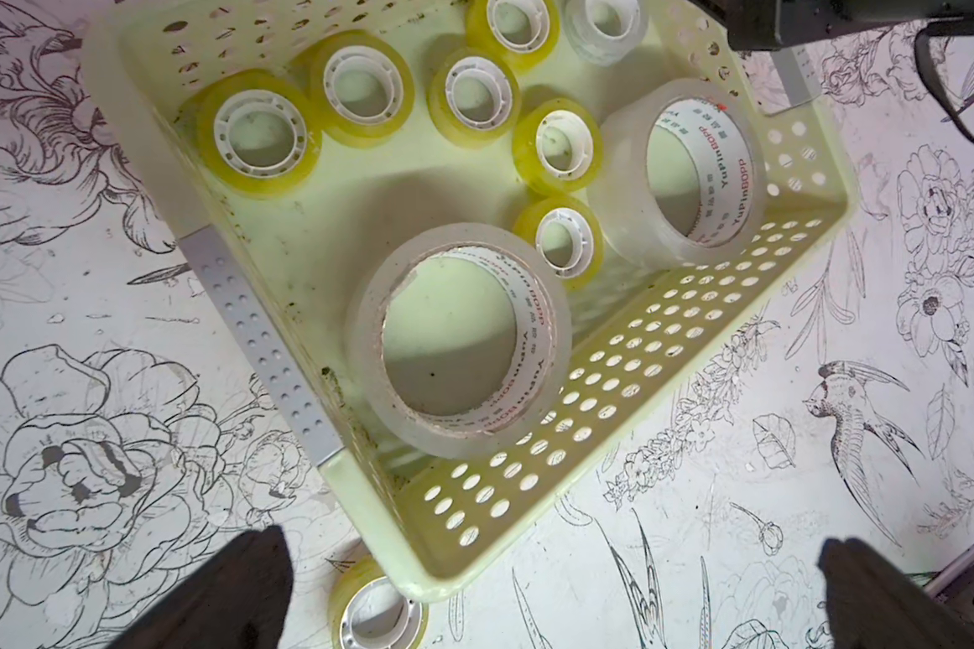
the yellow tape roll at (354, 62) aperture needed - 46mm.
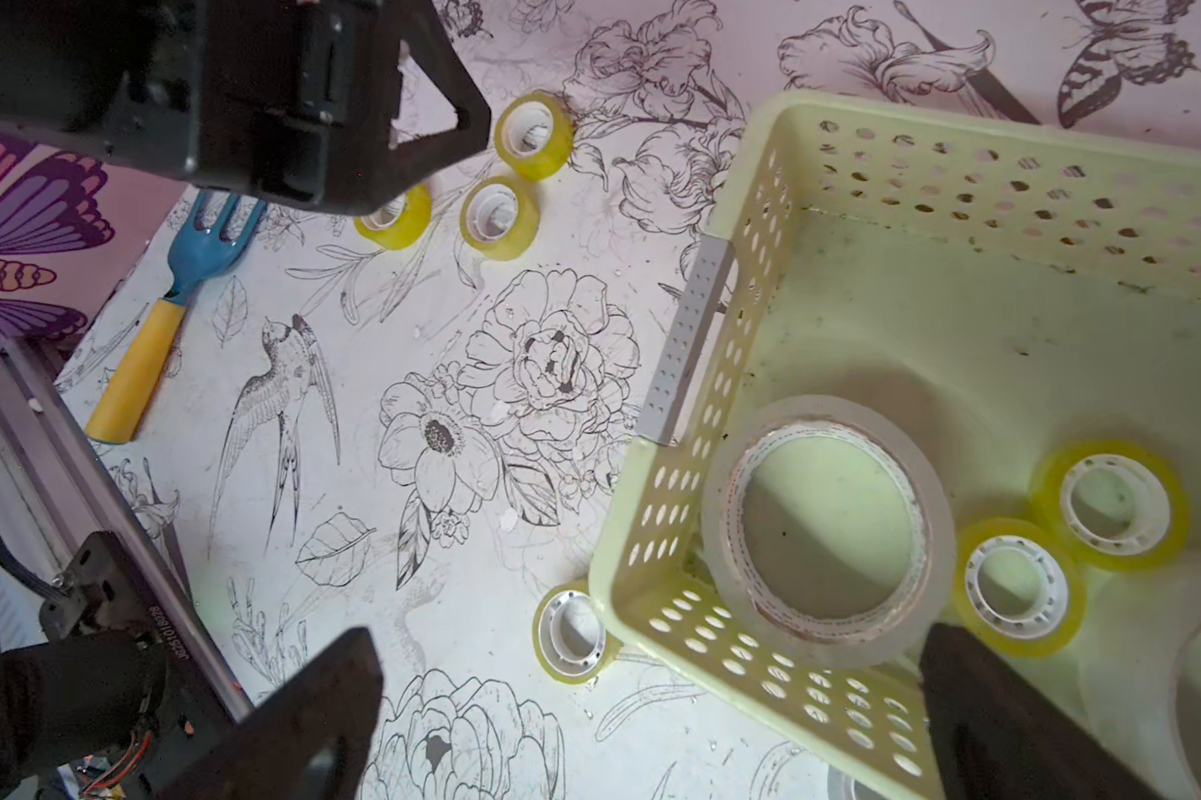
the yellow roll at (536, 126) aperture needed - 53mm.
